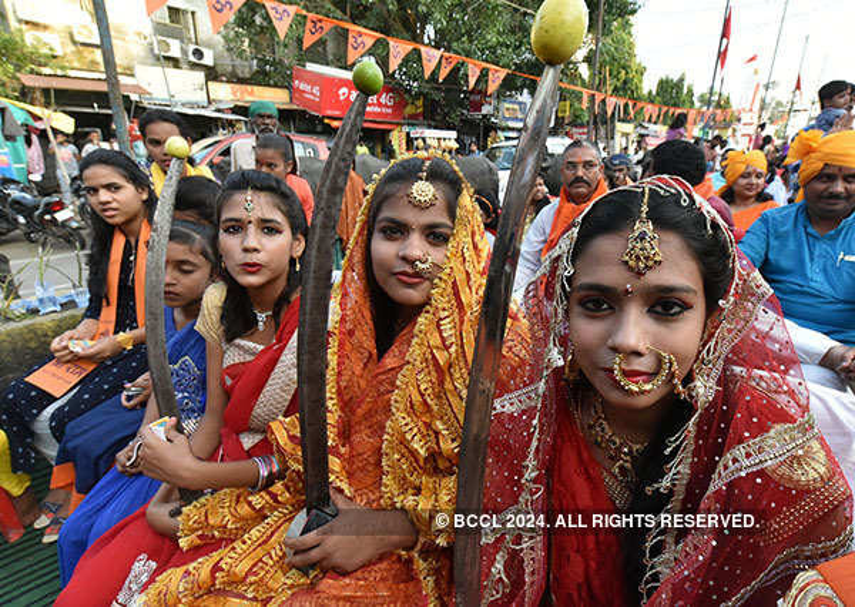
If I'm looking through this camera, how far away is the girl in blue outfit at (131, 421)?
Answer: 136.9 centimeters, roughly.
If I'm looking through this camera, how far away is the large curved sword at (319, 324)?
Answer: 68.2 centimeters, roughly.
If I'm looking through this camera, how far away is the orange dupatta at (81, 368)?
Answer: 155.4 centimeters, roughly.
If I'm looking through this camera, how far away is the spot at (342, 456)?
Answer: 95.8 centimeters, roughly.
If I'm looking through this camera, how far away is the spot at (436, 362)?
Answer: 90.1 centimeters, roughly.
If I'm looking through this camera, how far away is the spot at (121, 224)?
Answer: 158.5 centimeters, roughly.
